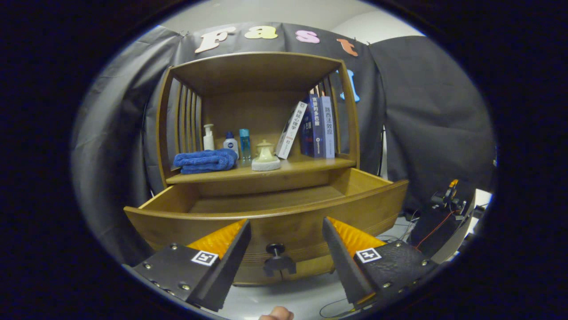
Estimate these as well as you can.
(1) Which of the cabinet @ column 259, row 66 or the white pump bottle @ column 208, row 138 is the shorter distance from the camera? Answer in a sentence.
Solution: Pretty sure it's the cabinet.
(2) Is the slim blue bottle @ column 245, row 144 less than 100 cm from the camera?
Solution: Yes
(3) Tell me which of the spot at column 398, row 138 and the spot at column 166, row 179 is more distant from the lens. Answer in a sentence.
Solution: That would be the spot at column 398, row 138.
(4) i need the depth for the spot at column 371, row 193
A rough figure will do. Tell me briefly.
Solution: Approximately 19 cm.
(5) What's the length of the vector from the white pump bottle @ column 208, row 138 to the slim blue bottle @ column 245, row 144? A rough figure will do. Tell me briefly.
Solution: roughly 16 cm
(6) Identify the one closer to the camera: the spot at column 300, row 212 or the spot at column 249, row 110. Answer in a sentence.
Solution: The spot at column 300, row 212 is closer.
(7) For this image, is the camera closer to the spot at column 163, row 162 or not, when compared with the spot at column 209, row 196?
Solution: Yes
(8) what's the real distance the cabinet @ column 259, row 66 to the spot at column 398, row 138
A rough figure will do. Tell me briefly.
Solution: Close to 104 cm.
